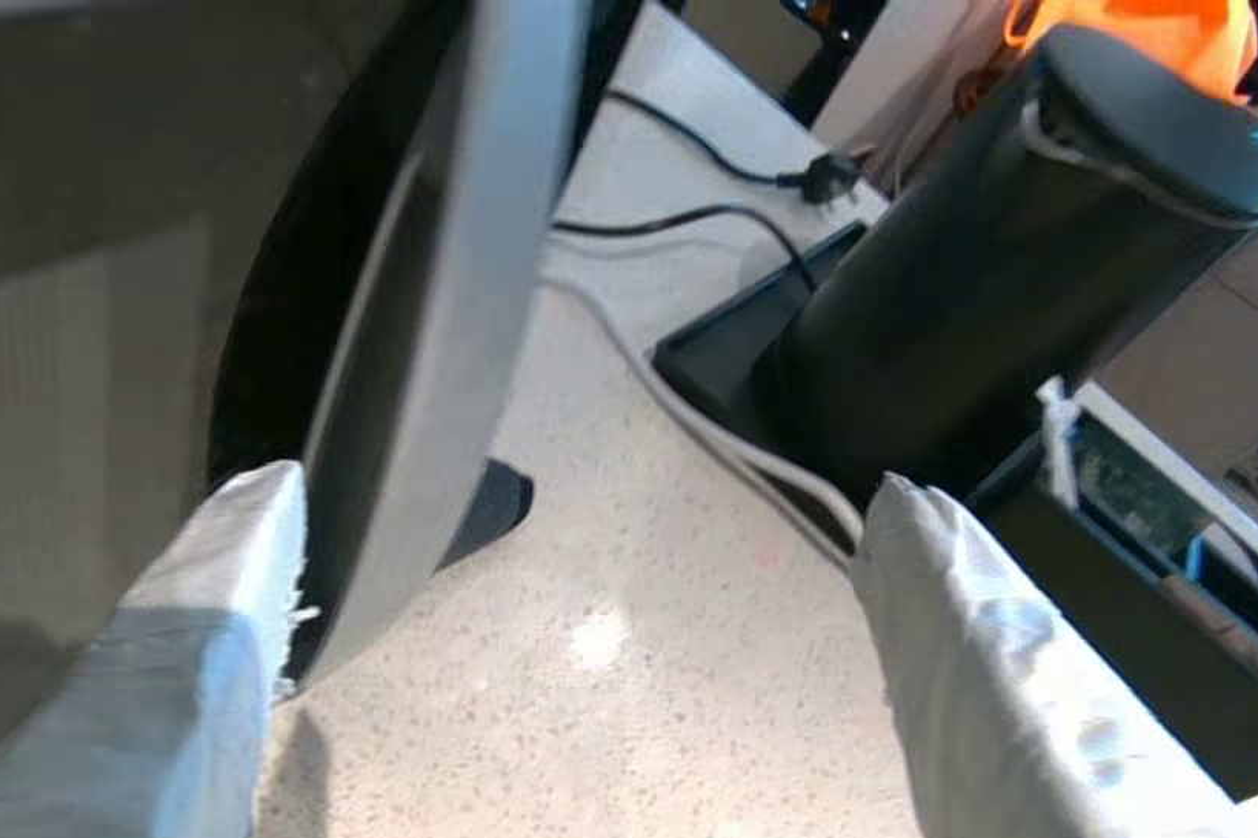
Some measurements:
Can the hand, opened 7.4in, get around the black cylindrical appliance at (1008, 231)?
yes
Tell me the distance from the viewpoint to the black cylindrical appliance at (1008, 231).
Estimated at 0.388m.
